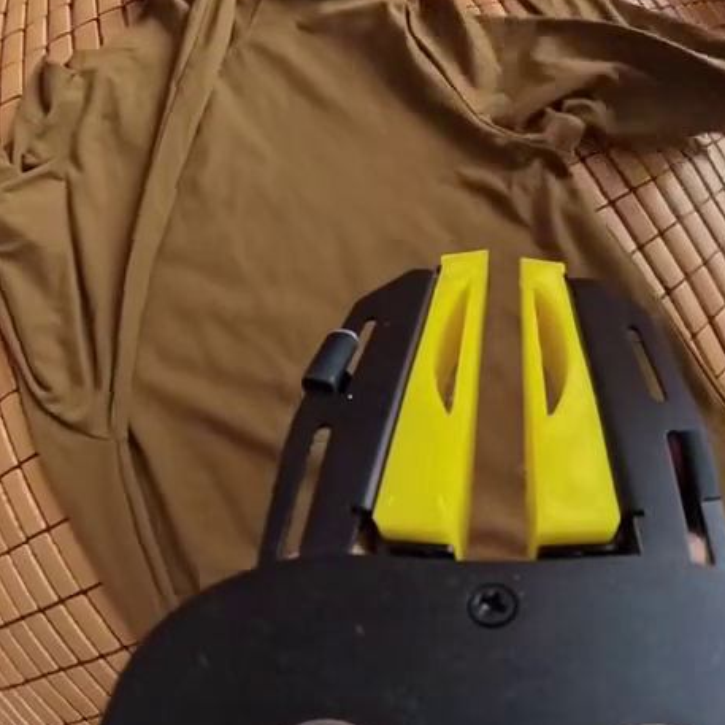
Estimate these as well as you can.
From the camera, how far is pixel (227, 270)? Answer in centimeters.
approximately 27.1 centimeters
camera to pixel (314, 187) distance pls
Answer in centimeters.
approximately 27.4 centimeters
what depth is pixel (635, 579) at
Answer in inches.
approximately 1.9 inches
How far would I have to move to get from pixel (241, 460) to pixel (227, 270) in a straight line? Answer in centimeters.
approximately 11.1 centimeters
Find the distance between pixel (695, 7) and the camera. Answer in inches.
approximately 11.6 inches
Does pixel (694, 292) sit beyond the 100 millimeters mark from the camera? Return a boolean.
true
